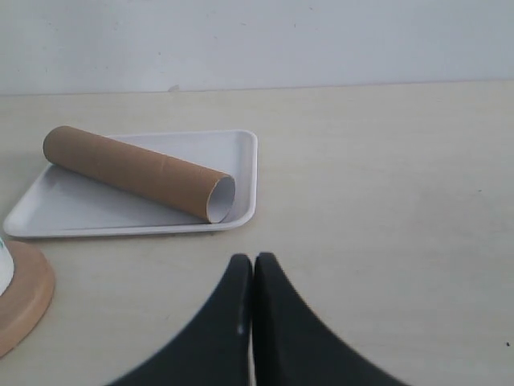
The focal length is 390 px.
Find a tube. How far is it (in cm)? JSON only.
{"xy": [136, 171], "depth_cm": 41.3}
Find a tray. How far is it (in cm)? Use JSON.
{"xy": [120, 214], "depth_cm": 42.7}
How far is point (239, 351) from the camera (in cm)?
6.9
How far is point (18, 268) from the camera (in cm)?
34.4
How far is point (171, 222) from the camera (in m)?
0.41
